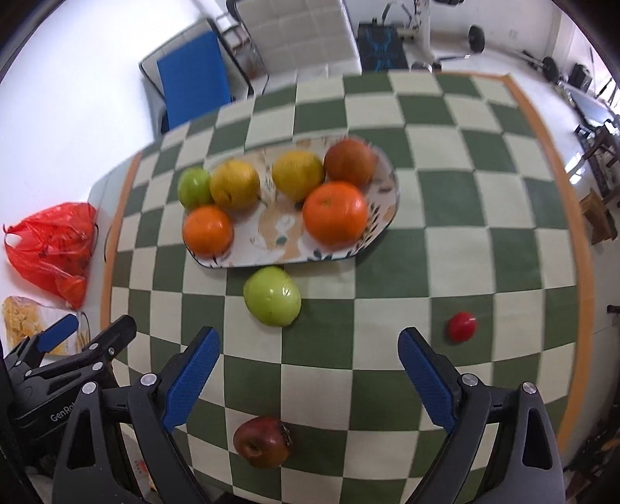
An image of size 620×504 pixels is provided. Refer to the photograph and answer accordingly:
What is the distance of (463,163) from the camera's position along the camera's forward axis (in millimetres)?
232

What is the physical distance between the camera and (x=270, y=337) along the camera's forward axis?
0.257 meters

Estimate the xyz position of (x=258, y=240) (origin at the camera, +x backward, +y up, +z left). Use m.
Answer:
(-0.277, 0.027, 0.058)

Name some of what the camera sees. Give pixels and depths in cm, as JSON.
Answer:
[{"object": "small red fruit", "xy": [462, 326], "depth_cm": 18.7}, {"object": "green apple", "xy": [272, 297], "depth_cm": 21.4}, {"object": "red apple", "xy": [262, 441], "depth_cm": 18.7}]

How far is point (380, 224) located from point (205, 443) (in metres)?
0.373

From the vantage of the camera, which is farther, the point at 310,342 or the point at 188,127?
the point at 188,127

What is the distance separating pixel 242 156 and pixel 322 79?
0.205 meters

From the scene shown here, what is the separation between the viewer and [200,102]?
27.36 inches

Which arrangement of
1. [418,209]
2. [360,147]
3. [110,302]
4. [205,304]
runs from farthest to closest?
[110,302]
[205,304]
[418,209]
[360,147]

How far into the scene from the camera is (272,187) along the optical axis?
288mm

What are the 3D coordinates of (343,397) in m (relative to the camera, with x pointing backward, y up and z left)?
(-0.222, -0.142, -0.038)

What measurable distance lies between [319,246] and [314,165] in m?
0.085

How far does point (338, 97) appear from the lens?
0.301 m

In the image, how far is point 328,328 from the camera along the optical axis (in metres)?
0.242

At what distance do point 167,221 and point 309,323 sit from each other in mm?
288

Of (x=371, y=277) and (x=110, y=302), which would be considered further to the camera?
(x=110, y=302)

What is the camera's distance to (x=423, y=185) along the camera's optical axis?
243 mm

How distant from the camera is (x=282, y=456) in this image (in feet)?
0.607
